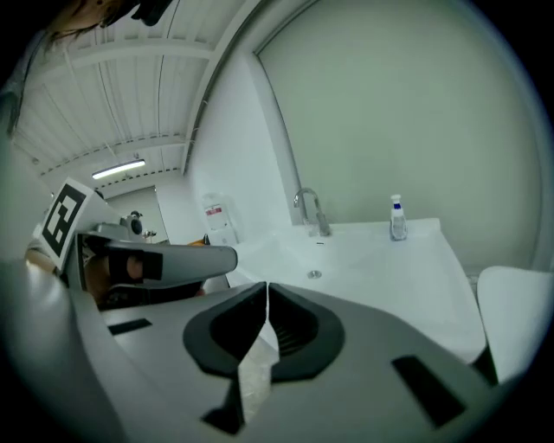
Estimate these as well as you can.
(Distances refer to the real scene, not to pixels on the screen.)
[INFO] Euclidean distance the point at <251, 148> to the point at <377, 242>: 105.7 cm.
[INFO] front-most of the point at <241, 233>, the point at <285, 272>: The point at <285, 272>.
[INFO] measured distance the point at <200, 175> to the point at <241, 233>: 170.2 cm.
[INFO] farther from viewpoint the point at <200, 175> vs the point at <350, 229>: The point at <200, 175>.
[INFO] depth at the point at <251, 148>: 98.4 cm.
